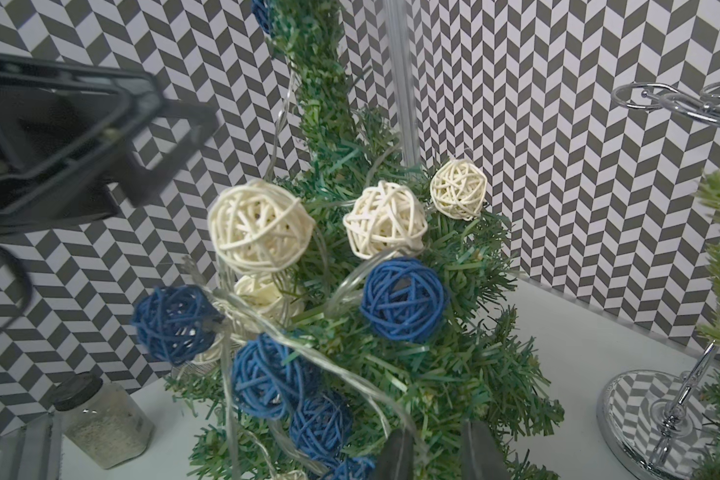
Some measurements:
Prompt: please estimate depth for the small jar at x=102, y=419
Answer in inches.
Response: Approximately 15.8 in.

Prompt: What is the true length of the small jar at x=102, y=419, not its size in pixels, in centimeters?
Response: About 12.1 cm, I think.

